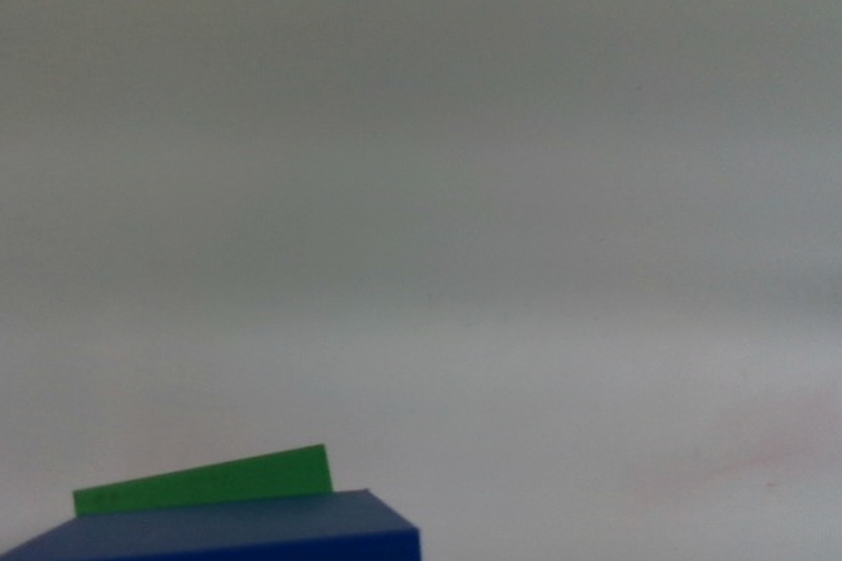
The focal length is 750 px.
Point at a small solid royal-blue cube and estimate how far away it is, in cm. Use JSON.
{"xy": [325, 545], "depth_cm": 15.8}
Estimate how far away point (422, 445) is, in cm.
23.9
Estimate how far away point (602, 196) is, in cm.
24.5
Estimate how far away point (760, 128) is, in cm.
24.6
